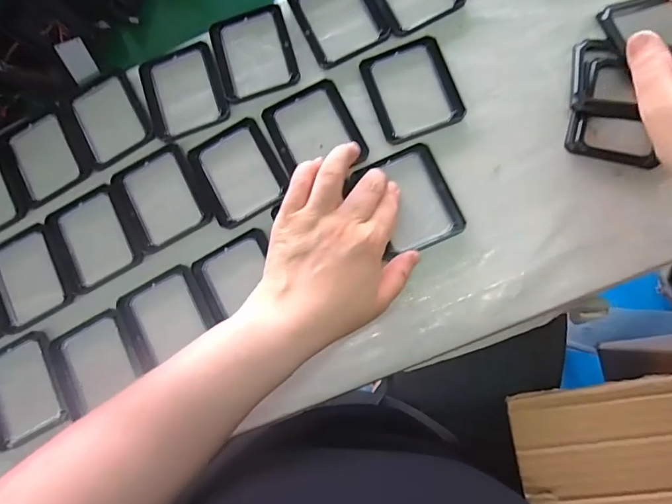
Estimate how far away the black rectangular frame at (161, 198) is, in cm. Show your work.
Edge pixels: (139, 160), (179, 239)
Physical span ≈ 7.5 cm
Span in pixels = sqrt((179 - 139)^2 + (239 - 160)^2) = 89 px
Focal length ≈ 420 px
Depth = focal length * physical span / span in pixels = 420 * 7.5 / 89 = 35.4 cm
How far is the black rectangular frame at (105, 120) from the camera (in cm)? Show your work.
Edge pixels: (88, 83), (128, 154)
Physical span ≈ 7.3 cm
Span in pixels = sqrt((128 - 88)^2 + (154 - 83)^2) = 81 px
Depth = focal length * physical span / span in pixels = 420 * 7.3 / 81 = 37.9 cm
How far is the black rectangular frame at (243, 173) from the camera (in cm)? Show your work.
Edge pixels: (217, 134), (261, 212)
Physical span ≈ 7.6 cm
Span in pixels = sqrt((261 - 217)^2 + (212 - 134)^2) = 90 px
Depth = focal length * physical span / span in pixels = 420 * 7.6 / 90 = 35.5 cm
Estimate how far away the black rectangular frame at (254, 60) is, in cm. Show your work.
Edge pixels: (242, 14), (267, 94)
Physical span ≈ 7.3 cm
Span in pixels = sqrt((267 - 242)^2 + (94 - 14)^2) = 84 px
Depth = focal length * physical span / span in pixels = 420 * 7.3 / 84 = 36.5 cm
